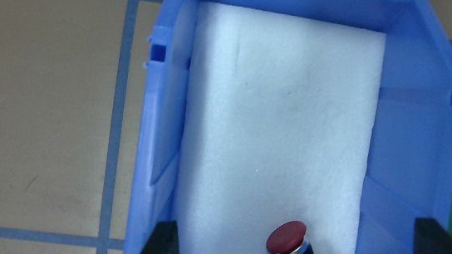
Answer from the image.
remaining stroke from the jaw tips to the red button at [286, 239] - 149 millimeters
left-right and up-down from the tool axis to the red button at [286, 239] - 5 millimeters right, 82 millimeters down
